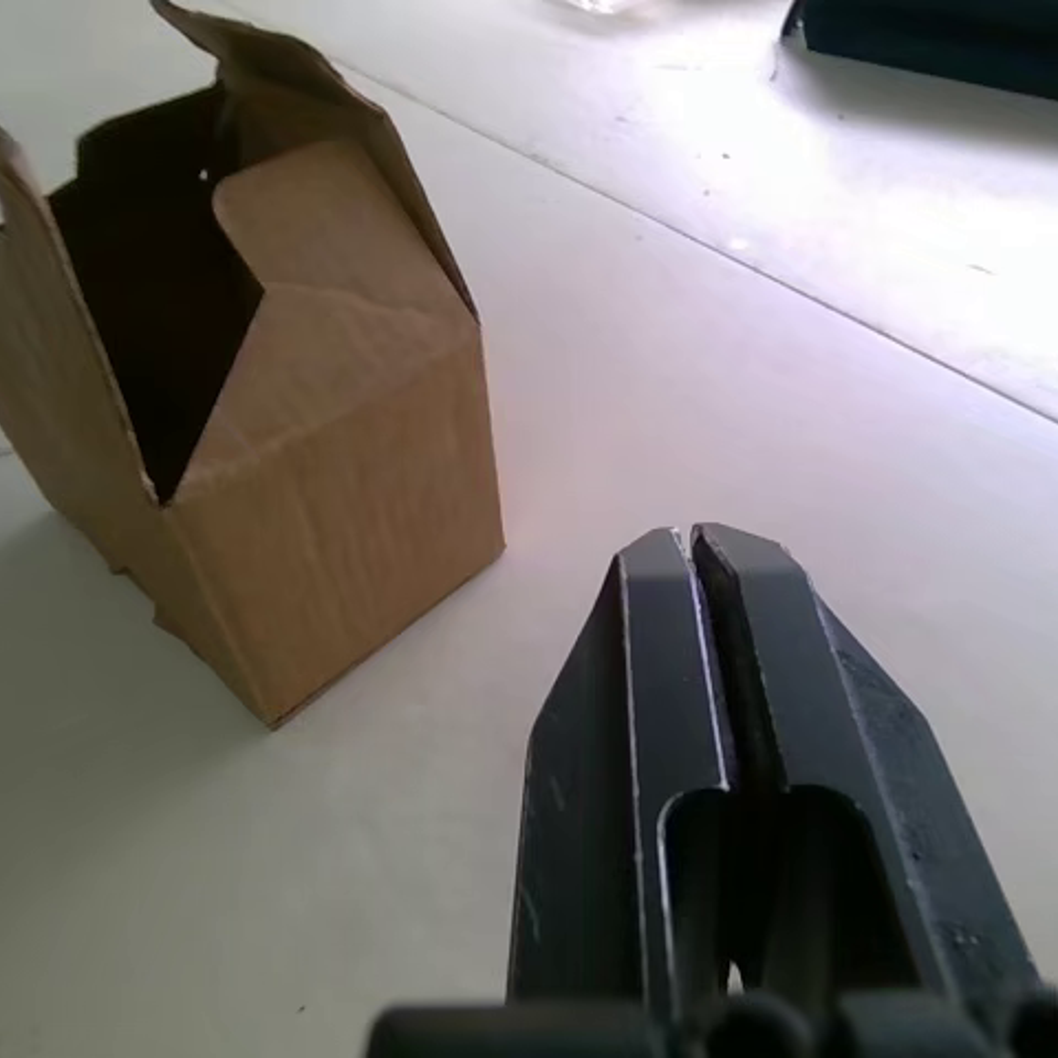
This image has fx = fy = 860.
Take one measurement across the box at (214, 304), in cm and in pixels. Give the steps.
Real span ≈ 11.6 cm
Endpoints: (100, 123), (415, 621)
Span in the image = √((415 - 100)² + (621 - 123)²) = 589 px
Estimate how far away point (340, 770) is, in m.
0.16
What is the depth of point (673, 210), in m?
0.31
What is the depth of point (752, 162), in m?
0.34
